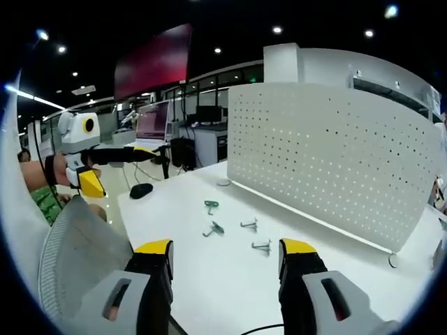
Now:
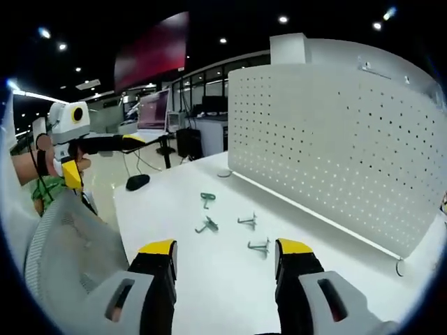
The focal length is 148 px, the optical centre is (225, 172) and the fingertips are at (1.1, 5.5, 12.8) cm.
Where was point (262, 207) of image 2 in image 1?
[261, 212]
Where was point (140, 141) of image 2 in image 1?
[150, 153]
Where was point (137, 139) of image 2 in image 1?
[147, 151]
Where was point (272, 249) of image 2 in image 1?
[276, 249]
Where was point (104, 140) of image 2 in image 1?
[114, 151]
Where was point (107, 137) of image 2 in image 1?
[117, 148]
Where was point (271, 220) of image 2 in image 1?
[270, 224]
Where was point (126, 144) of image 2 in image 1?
[136, 156]
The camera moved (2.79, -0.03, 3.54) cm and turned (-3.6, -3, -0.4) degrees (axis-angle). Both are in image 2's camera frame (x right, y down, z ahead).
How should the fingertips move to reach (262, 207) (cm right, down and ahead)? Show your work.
In image 1: (261, 212)
Lens distortion: small
With the camera's turn undone = (261, 212) rotated by (3.6, 3, 0.4) degrees = (268, 203)
Shift in x = 268 − 262 = 6 px, too small to triangulate
Estimated depth ≈ 37.7 cm
Right of the camera ≈ 10.0 cm
Down from the camera ≈ 9.4 cm
Offset = (right, down, depth) − fingertips = (10.0, 9.4, 37.7) − (1.1, 5.5, 12.8) = (8.9, 3.9, 24.9) cm
Would closing now pinch that exact spot? no
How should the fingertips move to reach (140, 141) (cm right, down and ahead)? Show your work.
In image 1: (150, 153)
Lens distortion: too large to triangulate
Estimated depth ≈ 23.0 cm
Right of the camera ≈ -15.4 cm
Down from the camera ≈ -5.6 cm
Offset = (right, down, depth) − fingertips = (-15.4, -5.6, 23.0) − (1.1, 5.5, 12.8) = (-16.5, -11.1, 10.2) cm
Would closing now pinch that exact spot? no
